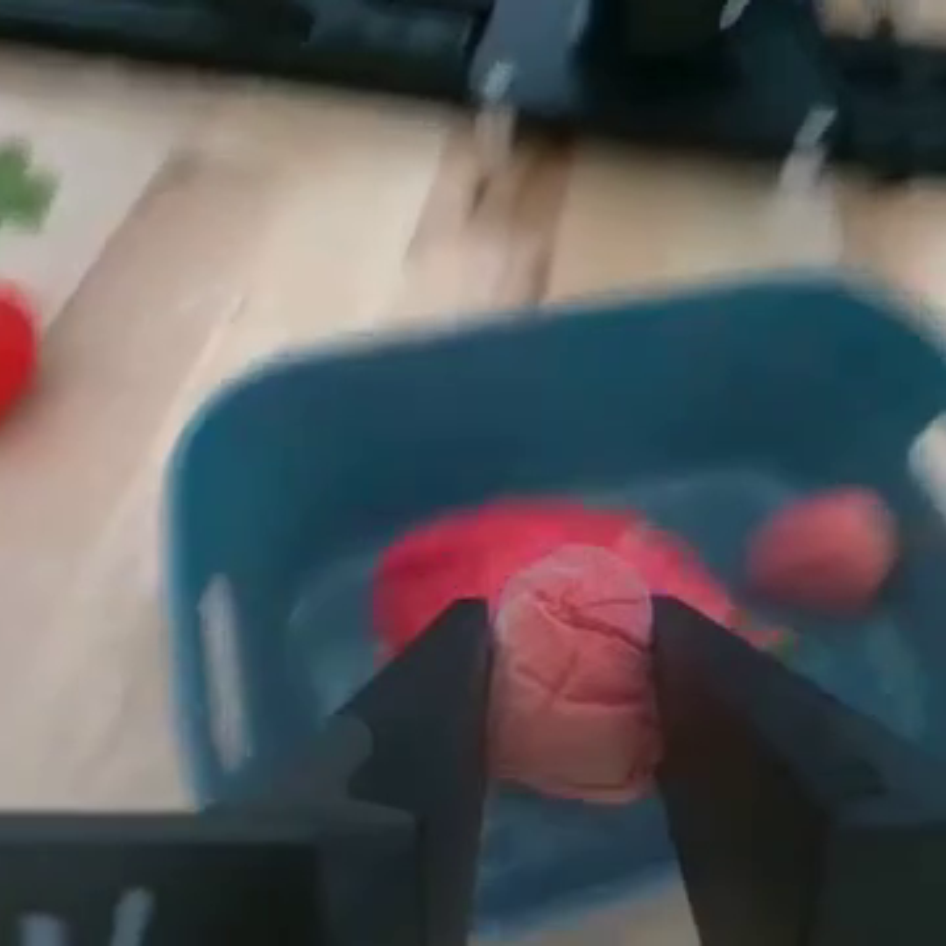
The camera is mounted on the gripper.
What's the actual width across the small pink produce ball seen at (823, 547)? (Unit: centimetres) Just the number.
2.9
